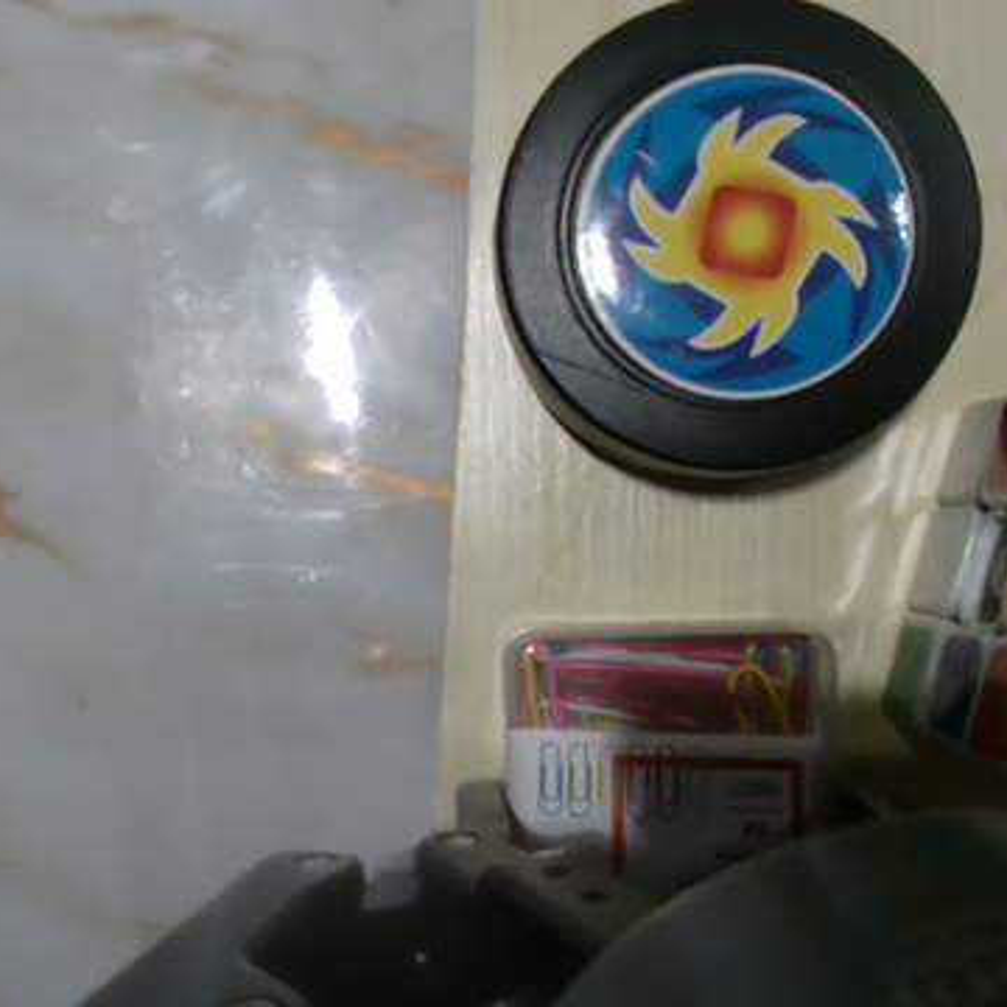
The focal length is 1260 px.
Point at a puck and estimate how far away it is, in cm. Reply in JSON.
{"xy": [739, 236], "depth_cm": 18.9}
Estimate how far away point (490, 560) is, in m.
0.221
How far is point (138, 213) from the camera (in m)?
0.355
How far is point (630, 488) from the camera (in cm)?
22.0
